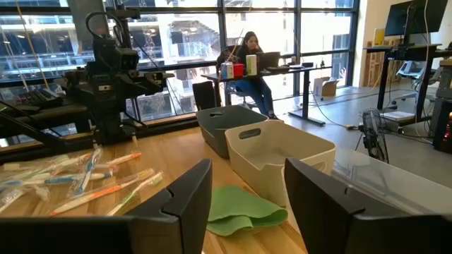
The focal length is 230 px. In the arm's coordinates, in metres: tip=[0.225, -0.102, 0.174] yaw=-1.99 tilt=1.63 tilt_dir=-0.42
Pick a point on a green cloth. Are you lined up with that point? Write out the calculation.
Green cloth: pixel (242, 211)
Spot straight below the gripper: below the picture
Gap right in the picture ≈ -0.008 m
Gap up in the picture ≈ 0.182 m
Picture right, in the arm's axes = (cos(yaw), sin(yaw)) = (cos(-1.99), sin(-1.99)) = (-0.407, -0.913)
Picture up, in the arm's axes = (-sin(yaw), cos(yaw)) = (0.913, -0.407)
Move = gap right × picture right + gap up × picture up = -0.008 × (-0.407, -0.913) + 0.182 × (0.913, -0.407) = (0.169, -0.067) m
Goal = tip + move = (0.225, -0.102) + (0.169, -0.067) = (0.394, -0.169) m
Length of the move = √(0.169² + (-0.067)²) = 0.182 m
Lined up (within 0.02 m)? 0.182 ≥ 0.02, so no
